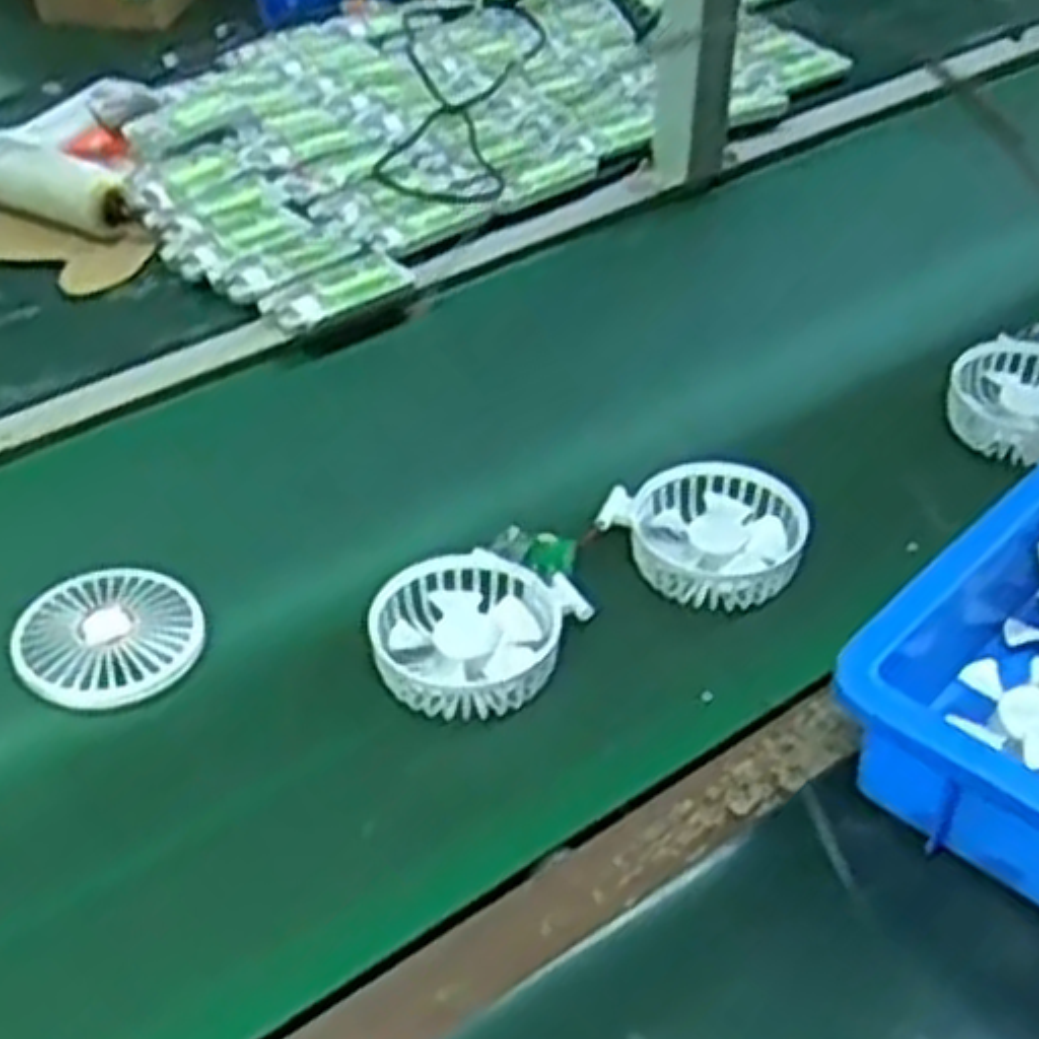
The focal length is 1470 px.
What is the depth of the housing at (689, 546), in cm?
76.0
